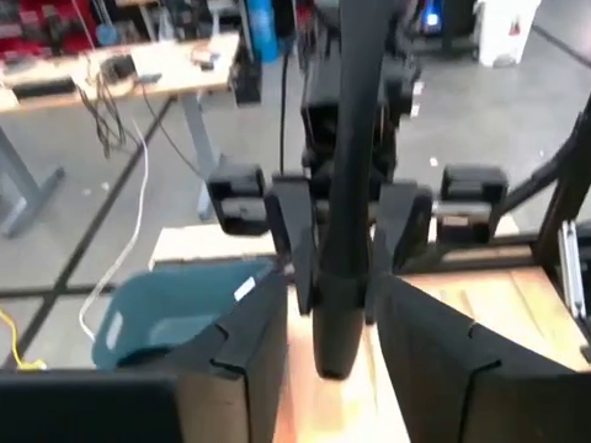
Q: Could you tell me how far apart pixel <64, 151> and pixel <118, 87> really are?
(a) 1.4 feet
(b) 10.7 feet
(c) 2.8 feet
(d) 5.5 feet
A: d
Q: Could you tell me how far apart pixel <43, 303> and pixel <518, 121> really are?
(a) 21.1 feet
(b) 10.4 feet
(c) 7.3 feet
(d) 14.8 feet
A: b
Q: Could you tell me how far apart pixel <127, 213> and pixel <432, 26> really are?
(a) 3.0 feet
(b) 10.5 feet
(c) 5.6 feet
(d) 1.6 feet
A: b
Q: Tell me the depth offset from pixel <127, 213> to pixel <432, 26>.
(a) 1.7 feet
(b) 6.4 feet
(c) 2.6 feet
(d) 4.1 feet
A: d
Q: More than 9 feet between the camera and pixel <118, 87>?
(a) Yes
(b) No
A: b
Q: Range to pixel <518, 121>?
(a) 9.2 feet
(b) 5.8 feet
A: a
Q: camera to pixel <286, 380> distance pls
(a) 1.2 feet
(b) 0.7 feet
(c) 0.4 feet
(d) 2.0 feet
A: d
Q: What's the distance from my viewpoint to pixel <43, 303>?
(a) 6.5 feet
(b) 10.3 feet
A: a
